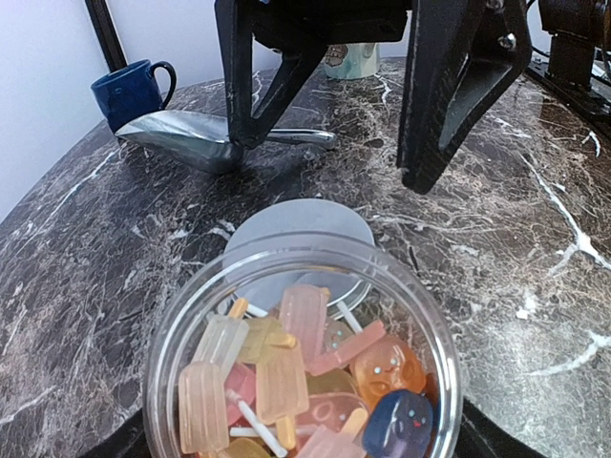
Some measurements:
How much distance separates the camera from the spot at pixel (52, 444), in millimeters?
113 millimetres.
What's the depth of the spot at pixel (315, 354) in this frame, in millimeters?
93 millimetres.
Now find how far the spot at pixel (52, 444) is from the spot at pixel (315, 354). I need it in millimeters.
156 millimetres.
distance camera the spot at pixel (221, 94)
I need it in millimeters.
436 millimetres.
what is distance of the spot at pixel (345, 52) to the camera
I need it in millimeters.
365 millimetres.
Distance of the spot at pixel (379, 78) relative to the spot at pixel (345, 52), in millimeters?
56 millimetres.
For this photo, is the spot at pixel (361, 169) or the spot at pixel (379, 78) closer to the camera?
The spot at pixel (361, 169).
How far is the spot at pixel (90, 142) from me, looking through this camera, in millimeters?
433 millimetres.
